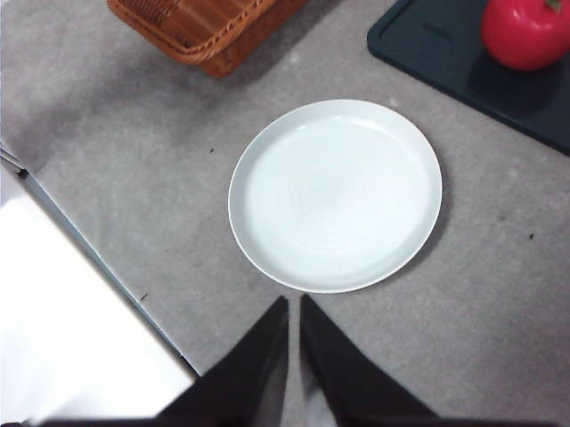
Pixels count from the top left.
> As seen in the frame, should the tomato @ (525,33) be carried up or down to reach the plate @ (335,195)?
Down.
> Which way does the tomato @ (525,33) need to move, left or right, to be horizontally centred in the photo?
Left.
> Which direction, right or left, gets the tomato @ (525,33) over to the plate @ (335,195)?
Left.
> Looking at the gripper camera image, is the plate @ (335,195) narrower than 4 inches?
No.
